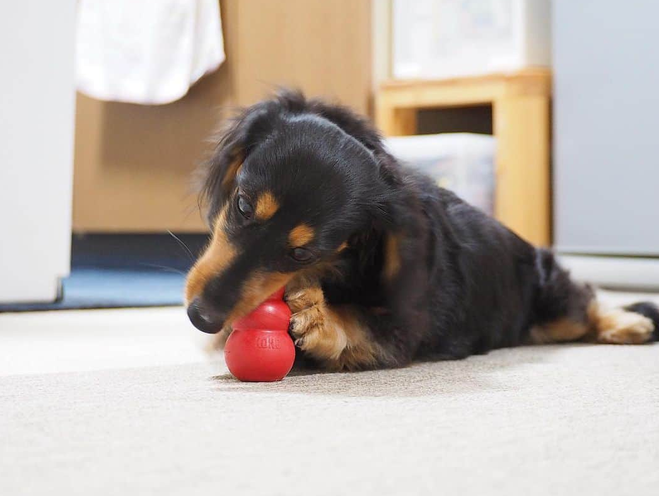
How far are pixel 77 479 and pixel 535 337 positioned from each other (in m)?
1.35

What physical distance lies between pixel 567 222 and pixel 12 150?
220cm

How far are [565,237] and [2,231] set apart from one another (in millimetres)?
2220

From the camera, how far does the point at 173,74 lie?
331 centimetres

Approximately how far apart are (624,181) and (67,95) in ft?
6.91

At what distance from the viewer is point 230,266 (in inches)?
50.7

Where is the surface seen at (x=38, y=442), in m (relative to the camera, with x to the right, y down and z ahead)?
(-0.30, 0.20, 0.88)

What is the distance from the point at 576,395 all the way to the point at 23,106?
5.29 feet

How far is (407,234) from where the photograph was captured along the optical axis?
1410 mm

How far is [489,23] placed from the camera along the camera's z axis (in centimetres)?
371

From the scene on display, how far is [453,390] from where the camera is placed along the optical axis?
4.14ft

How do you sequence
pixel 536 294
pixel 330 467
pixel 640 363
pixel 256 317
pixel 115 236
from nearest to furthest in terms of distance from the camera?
pixel 330 467 < pixel 256 317 < pixel 640 363 < pixel 536 294 < pixel 115 236

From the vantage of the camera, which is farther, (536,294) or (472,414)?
(536,294)

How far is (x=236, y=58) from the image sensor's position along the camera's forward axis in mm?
3394

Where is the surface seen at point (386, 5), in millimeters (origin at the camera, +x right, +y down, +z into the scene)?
(261, -1118, 4006)

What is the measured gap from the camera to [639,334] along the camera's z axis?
1.90 m

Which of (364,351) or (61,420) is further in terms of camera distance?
(364,351)

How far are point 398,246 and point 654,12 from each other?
230cm

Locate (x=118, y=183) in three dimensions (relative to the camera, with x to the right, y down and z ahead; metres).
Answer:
(-0.89, -0.27, 3.65)

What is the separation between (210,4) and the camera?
3.30m

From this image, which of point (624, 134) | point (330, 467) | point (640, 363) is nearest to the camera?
point (330, 467)

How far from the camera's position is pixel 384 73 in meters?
3.99
